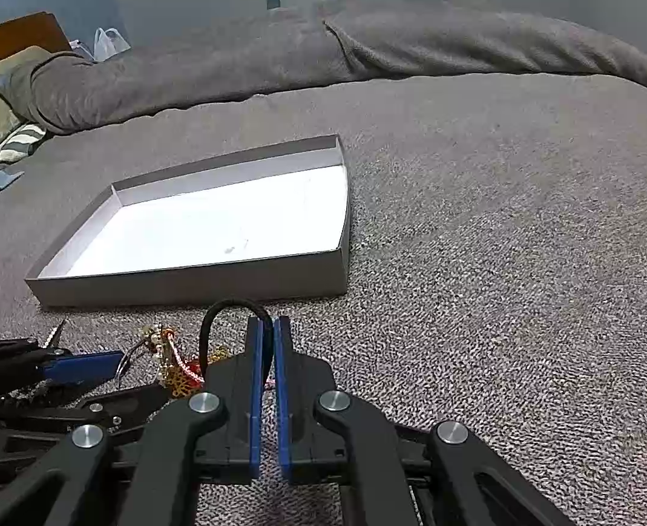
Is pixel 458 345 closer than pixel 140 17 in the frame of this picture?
Yes

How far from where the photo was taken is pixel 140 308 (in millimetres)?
263

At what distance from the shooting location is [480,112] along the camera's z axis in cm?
44.3

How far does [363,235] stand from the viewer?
286mm

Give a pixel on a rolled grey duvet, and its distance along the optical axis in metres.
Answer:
(330, 55), 0.644 metres

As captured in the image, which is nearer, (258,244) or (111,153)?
(258,244)

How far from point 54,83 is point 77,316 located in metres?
1.04

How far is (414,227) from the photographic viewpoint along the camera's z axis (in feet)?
0.92

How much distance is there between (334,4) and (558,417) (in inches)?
49.52

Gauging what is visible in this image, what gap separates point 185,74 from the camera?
0.73 meters

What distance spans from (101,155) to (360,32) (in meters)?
0.57

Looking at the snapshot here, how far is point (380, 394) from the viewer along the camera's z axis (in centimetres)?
17.5

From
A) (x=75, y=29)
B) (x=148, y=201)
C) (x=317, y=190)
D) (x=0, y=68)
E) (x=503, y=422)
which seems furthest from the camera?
(x=75, y=29)

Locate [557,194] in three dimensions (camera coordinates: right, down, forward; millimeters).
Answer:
(207, -54, 276)

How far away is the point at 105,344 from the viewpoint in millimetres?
238

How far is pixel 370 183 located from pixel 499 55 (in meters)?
0.48

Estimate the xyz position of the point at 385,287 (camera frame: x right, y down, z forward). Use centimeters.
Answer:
(4.0, 1.6, 23.6)

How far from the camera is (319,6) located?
1020 mm
